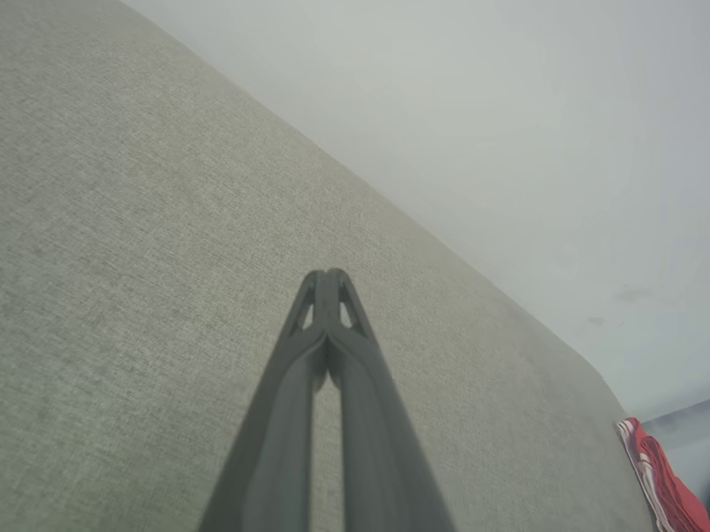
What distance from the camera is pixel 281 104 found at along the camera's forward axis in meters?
0.607

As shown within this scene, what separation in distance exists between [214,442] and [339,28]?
0.579 m

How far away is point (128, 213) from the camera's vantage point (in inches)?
7.76

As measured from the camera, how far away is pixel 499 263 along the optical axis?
2.550 feet

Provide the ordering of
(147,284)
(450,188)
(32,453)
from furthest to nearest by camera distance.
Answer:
(450,188)
(147,284)
(32,453)

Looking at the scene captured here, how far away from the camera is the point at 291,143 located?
36.9cm

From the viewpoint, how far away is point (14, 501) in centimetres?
11.6

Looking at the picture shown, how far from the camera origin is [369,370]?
72mm

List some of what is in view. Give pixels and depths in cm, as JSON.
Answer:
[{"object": "garment", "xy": [663, 479], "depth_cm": 44.2}]

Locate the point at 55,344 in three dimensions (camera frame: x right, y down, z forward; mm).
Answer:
(-125, 33, 145)

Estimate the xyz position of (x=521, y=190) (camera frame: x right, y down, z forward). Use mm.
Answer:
(309, -142, 671)

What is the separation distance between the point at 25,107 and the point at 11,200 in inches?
2.90

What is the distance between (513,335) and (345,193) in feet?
0.828

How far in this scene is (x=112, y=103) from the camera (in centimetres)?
23.9

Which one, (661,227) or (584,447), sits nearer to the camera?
(584,447)

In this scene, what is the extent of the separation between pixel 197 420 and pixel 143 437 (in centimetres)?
2.3

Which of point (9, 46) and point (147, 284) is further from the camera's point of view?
point (9, 46)

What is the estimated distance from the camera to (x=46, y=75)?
218 millimetres
